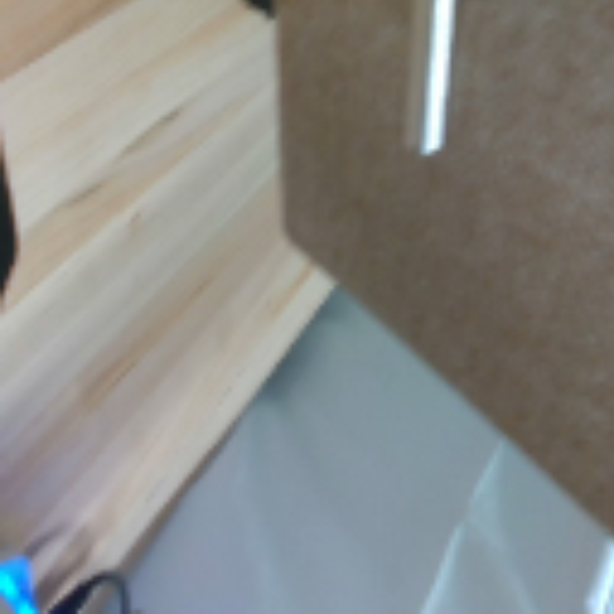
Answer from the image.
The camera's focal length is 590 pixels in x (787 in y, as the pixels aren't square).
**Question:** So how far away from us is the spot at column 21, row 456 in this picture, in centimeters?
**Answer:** 45.5 cm

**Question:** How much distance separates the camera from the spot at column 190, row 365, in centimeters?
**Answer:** 59.5 cm

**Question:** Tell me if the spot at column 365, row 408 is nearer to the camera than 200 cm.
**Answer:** yep

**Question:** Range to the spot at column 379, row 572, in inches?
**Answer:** 24.5 in

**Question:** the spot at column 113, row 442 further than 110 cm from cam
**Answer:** nope

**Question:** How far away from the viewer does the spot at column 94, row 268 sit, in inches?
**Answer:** 18.4 in

